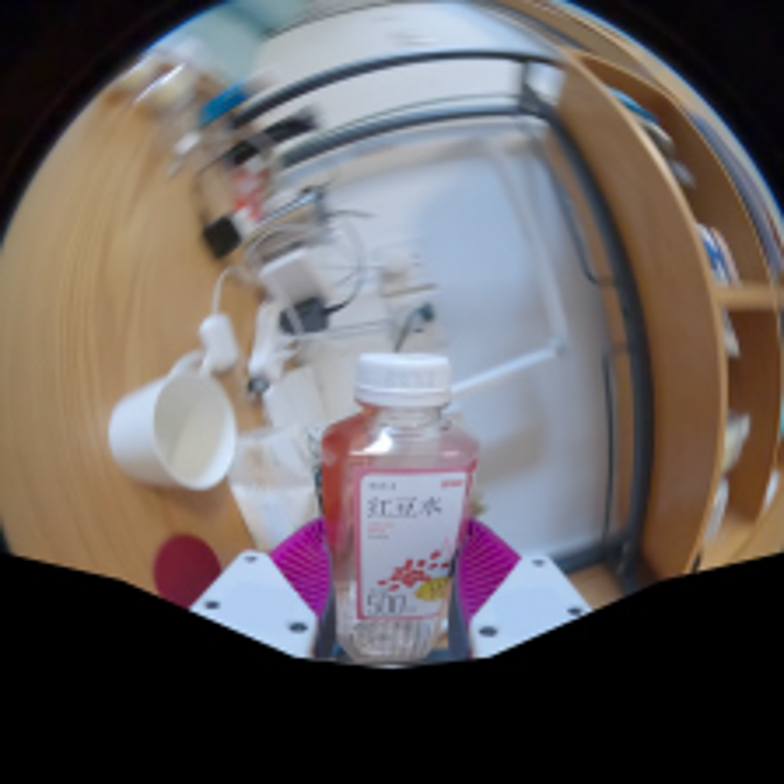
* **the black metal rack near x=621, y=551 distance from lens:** 13.4 inches
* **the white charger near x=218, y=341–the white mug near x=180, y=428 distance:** 4.5 inches
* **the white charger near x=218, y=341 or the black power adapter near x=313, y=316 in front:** the white charger
